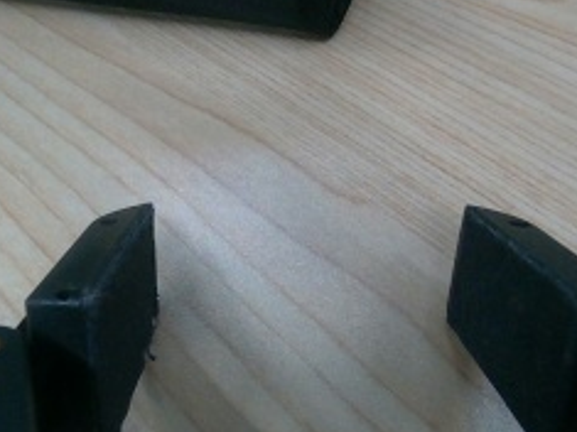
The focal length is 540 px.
What distance is there between the spot at pixel x=305, y=411 and the spot at pixel x=109, y=77?
1: 3.8 inches
2: 6.0 inches
1: 3.8 inches
Which is closer to the camera if you compare the spot at pixel x=232, y=138 and the spot at pixel x=516, y=258?
1: the spot at pixel x=516, y=258
2: the spot at pixel x=232, y=138
1: the spot at pixel x=516, y=258
If you measured from the camera, how much farther would the spot at pixel x=109, y=77 be than the spot at pixel x=305, y=411?
1: 0.9 inches
2: 1.6 inches
2: 1.6 inches
how far apart the spot at pixel x=33, y=227 and the spot at pixel x=519, y=165
1: 4.4 inches
2: 2.3 inches
1: 4.4 inches
